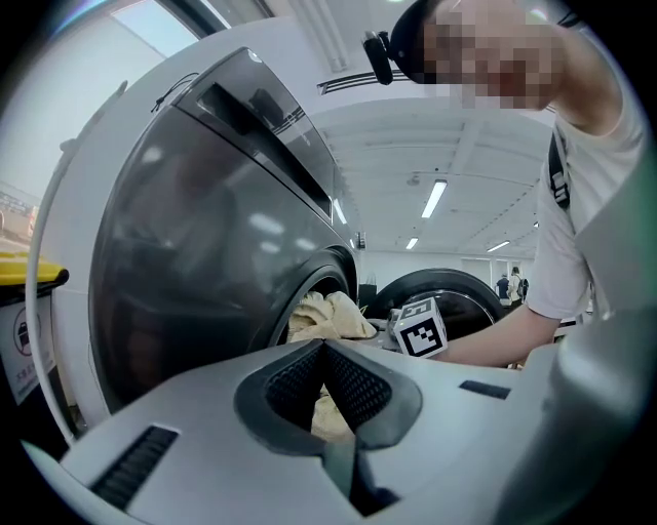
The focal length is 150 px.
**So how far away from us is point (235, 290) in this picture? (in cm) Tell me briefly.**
Close to 9.5 cm.

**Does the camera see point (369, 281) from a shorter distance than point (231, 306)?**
No

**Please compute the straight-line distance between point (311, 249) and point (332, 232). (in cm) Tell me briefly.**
Around 6.6 cm.

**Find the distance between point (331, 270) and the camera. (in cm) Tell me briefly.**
28.9 cm, roughly.

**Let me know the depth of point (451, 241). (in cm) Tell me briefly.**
437.3 cm.

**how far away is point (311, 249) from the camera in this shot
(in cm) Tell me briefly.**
I'd say 18.3 cm.

